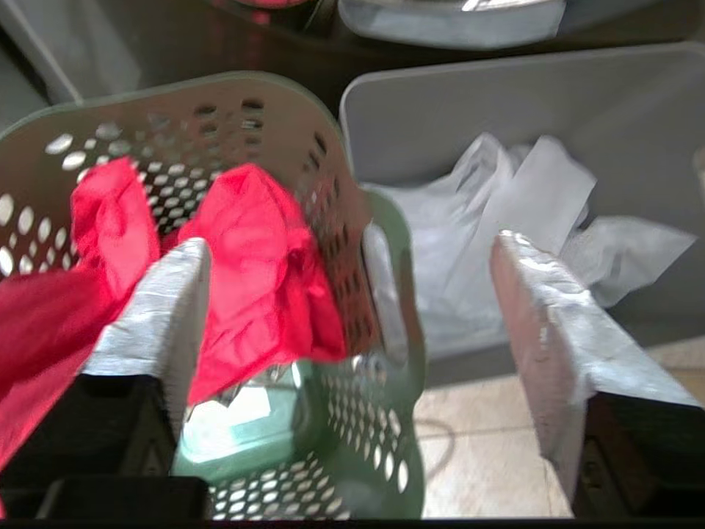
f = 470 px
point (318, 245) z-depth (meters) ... 0.479
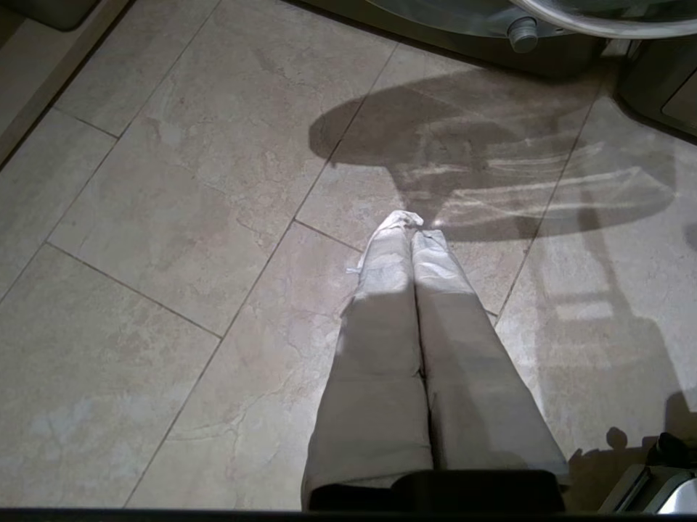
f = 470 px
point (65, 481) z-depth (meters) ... 0.648
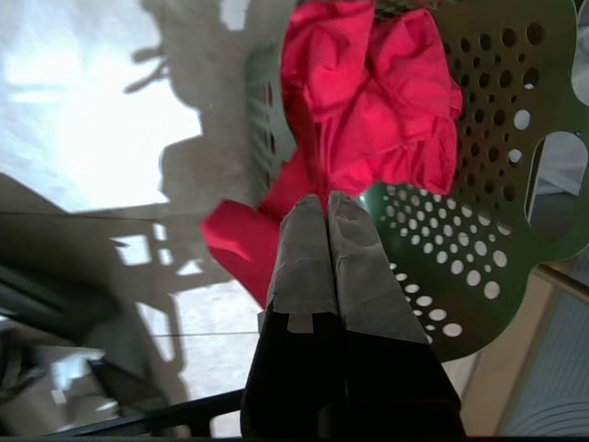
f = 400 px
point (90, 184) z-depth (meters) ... 0.576
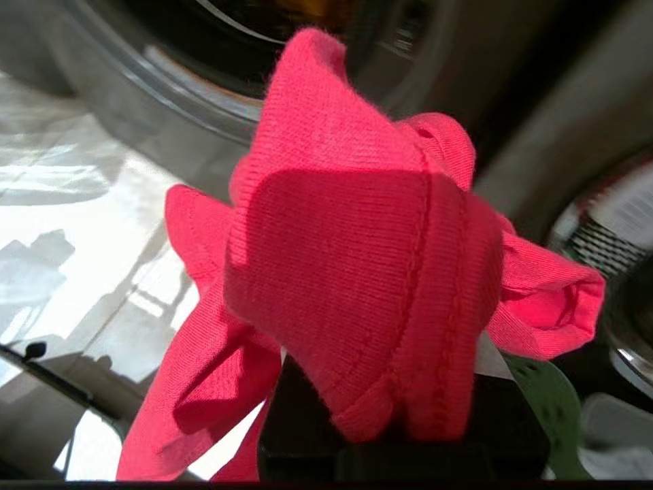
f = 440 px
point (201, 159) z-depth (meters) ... 0.801
